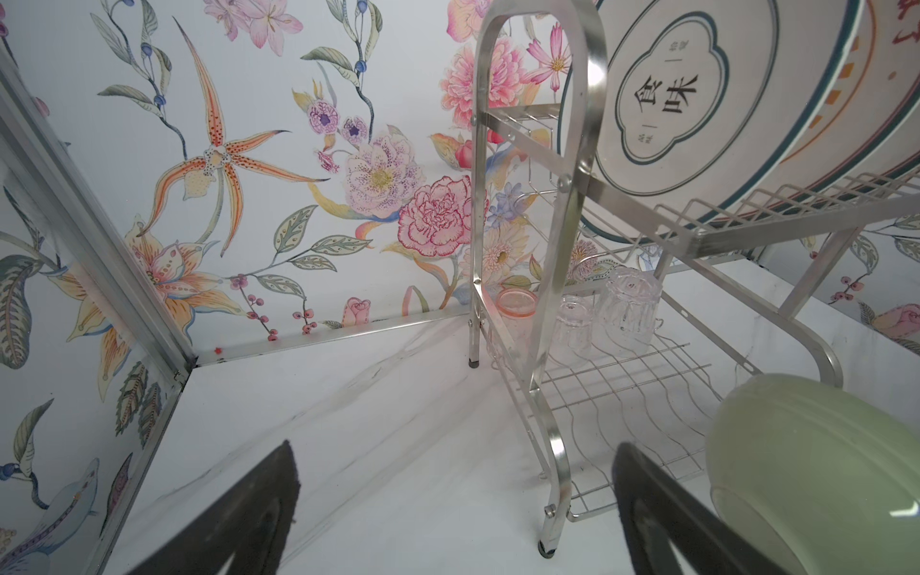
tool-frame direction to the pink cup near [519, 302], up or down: down
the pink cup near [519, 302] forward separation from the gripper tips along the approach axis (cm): 29.4
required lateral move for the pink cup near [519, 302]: right
